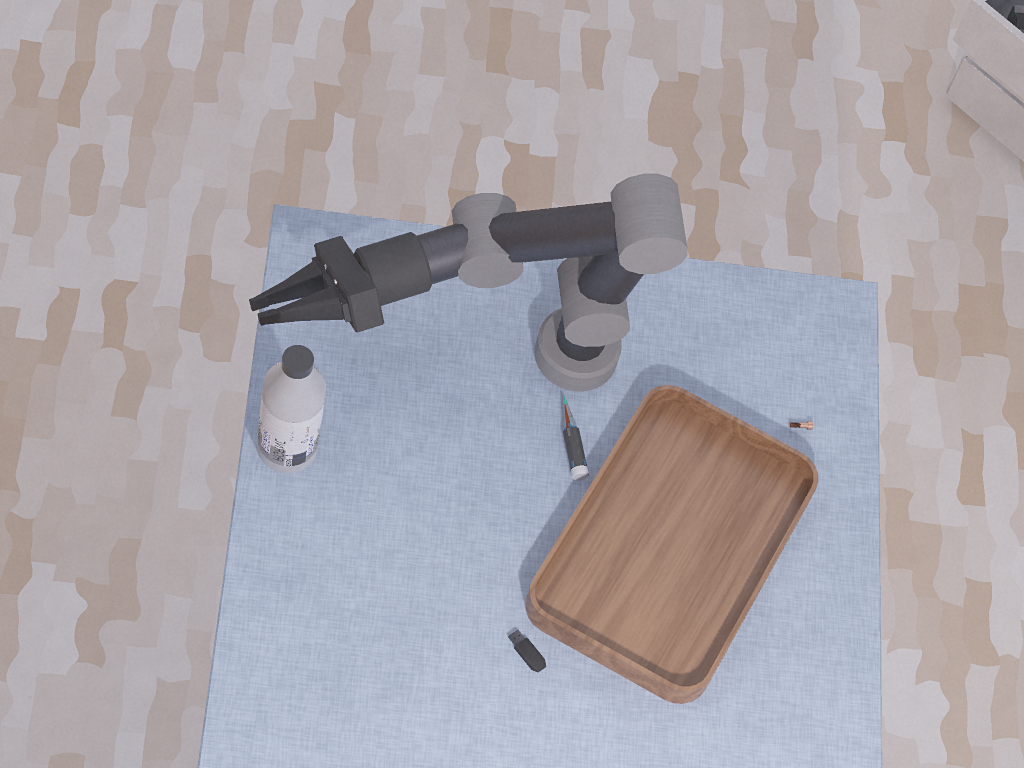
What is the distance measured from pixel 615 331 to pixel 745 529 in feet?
0.791

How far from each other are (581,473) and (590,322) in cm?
15.7

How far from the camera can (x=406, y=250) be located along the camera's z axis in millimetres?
2506

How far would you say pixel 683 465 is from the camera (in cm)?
258.9

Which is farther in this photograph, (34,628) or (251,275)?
(251,275)

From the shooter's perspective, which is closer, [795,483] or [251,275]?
[795,483]

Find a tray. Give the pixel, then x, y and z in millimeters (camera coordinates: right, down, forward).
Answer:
(672,543), at (160, 160, 2543)

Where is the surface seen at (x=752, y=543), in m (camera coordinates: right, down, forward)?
(0.242, 0.160, 2.556)

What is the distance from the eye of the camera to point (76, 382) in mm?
3448

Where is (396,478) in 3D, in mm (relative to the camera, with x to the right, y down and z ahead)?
(-115, 94, 2541)

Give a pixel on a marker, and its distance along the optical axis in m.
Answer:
[574,445], 2.567 m

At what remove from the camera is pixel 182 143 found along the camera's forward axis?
3663 mm

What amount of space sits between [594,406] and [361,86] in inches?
50.03

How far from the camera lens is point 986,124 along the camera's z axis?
3857mm

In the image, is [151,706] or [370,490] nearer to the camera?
[370,490]

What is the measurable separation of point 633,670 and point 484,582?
0.173 m

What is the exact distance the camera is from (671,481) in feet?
8.459

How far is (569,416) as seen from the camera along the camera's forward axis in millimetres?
2587

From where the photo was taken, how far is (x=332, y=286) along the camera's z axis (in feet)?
8.199
